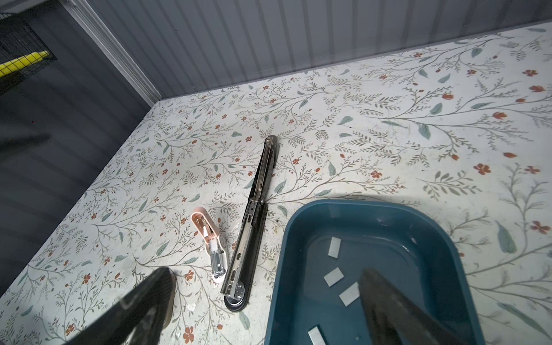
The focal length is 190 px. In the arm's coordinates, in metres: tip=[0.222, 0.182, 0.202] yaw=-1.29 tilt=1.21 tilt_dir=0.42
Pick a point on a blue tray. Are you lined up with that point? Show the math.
Blue tray: pixel (295, 262)
Spot straight below the gripper: (317, 318)
Gap right in the image ~ -0.015 m
Gap up in the image ~ 0.054 m
Image right, in the arm's axes = (cos(yaw), sin(yaw)) = (cos(-1.29), sin(-1.29)) = (0.277, -0.961)
Image up, in the arm's axes = (-sin(yaw), cos(yaw)) = (0.961, 0.277)
Move = gap right * image right + gap up * image up = -0.015 * (0.277, -0.961) + 0.054 * (0.961, 0.277) = (0.048, 0.029) m
Goal = tip + move = (0.222, 0.182) + (0.048, 0.029) = (0.270, 0.211) m
Distance to move = sqrt(0.048**2 + 0.029**2) = 0.056 m
Lined up (within 0.02 m)? 0.056 >= 0.02, so no
